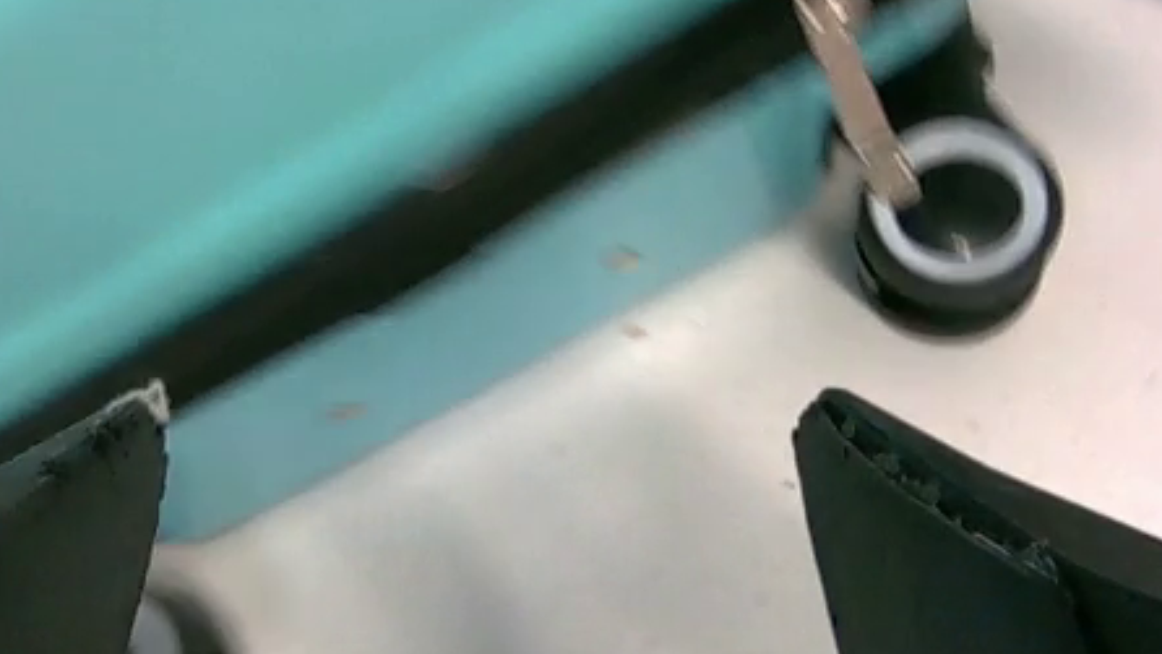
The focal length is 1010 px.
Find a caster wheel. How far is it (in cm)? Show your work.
Position in the image: (954, 264)
Edges: (907, 328), (1007, 127)
Size in pixels = sqrt((1007 - 907)**2 + (328 - 127)**2) = 225 px
Physical size ~ 6.2 cm
Distance = focal length * physical size / size in pixels = 1010 * 6.2 / 225 = 27.8 cm
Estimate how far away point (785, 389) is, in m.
0.299
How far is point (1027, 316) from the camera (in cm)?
28.8
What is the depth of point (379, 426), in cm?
31.3
